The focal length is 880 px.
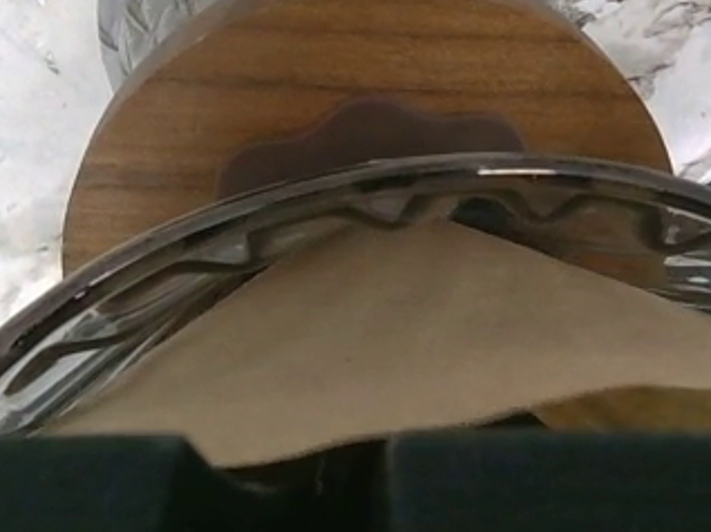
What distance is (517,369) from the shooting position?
0.234ft

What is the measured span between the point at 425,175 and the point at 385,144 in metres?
0.05

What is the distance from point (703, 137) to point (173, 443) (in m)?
0.25

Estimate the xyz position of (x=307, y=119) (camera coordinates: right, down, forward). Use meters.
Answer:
(-0.007, -0.021, 0.125)

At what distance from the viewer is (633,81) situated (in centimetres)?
24.6

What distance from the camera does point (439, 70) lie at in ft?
0.41

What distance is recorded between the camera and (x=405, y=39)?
122 millimetres

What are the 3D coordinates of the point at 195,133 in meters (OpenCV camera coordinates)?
(-0.022, -0.019, 0.124)

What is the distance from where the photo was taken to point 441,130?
129 mm

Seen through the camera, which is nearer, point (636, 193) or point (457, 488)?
point (457, 488)

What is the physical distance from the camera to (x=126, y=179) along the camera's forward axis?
124 millimetres

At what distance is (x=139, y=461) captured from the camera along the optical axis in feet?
0.11

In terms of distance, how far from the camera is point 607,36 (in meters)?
0.24

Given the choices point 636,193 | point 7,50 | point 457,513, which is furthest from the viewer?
point 7,50

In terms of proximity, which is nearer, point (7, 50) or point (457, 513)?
point (457, 513)

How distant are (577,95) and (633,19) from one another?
0.404ft

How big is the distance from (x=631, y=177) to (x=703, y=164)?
209mm
